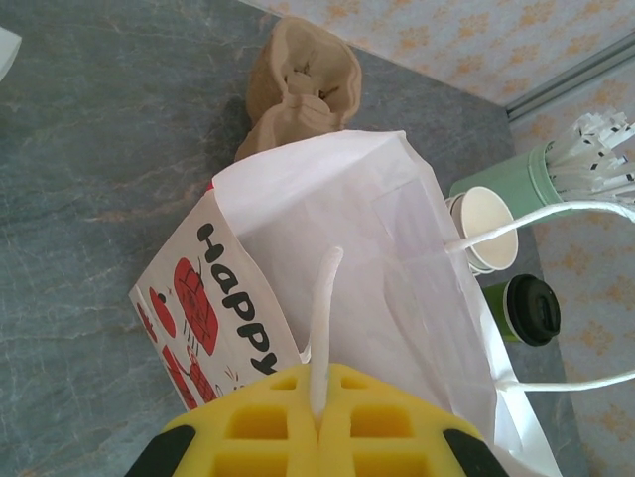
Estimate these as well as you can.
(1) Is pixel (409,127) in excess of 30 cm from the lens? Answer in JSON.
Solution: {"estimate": true}
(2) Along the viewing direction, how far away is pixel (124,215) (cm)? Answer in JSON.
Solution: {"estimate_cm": 36.6}
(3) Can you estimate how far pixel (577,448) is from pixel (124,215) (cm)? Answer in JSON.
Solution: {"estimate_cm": 77.5}
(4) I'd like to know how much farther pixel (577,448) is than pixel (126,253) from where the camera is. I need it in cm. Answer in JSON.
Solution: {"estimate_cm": 28.8}
